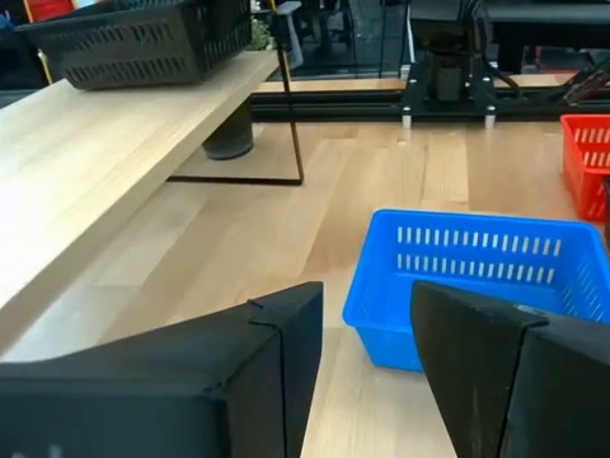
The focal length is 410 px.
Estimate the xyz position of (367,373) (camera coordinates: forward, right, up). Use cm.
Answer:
(27.9, 4.3, -9.9)

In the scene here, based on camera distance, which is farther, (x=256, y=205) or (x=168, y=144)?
(x=256, y=205)

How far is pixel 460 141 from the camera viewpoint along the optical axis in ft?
1.705

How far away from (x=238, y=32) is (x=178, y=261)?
21.6cm

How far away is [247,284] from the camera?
365 mm

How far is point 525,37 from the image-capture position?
77.6cm

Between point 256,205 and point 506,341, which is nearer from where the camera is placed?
point 506,341

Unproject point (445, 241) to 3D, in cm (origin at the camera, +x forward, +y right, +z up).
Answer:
(31.3, 10.9, -0.9)

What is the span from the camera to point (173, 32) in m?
0.298

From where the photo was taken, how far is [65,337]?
346mm

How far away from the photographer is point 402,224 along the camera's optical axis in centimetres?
31.9

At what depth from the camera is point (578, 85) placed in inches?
19.44

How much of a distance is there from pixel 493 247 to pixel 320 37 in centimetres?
314.6

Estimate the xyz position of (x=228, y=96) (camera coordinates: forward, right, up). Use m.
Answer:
(0.309, -0.056, 0.098)

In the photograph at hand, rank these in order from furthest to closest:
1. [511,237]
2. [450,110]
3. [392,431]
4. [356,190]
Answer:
[450,110], [356,190], [511,237], [392,431]

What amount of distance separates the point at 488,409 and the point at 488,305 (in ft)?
0.057

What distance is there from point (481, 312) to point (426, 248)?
0.259m

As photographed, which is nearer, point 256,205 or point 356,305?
point 356,305

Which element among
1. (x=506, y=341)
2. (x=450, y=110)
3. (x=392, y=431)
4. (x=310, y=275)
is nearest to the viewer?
(x=506, y=341)

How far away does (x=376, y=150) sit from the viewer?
531 mm

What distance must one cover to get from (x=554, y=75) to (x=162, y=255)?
65.1 cm

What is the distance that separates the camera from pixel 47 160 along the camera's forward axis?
25.5 cm

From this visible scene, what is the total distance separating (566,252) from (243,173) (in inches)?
14.66
